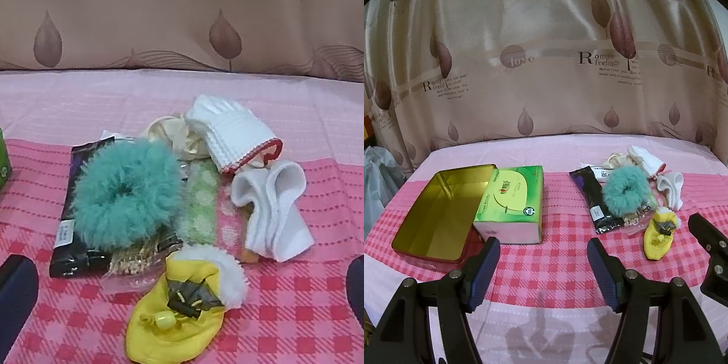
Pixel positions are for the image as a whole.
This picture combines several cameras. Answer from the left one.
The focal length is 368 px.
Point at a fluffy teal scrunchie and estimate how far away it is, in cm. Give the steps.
Location: (127, 203)
Edge pixels: (121, 139), (132, 245)
Size in pixels = √((132 − 121)² + (245 − 139)²) = 107 px
Physical size ≈ 7.9 cm
Depth = focal length × physical size ÷ size in pixels = 368 × 7.9 ÷ 107 = 27.2 cm
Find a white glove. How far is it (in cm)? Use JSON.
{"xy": [230, 128], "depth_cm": 30.7}
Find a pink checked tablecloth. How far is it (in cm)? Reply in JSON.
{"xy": [304, 342], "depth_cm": 20.6}
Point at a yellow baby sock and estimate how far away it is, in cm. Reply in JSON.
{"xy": [177, 319], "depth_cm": 20.2}
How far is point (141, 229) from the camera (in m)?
0.25
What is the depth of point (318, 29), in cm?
49.3
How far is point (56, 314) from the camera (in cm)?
22.5
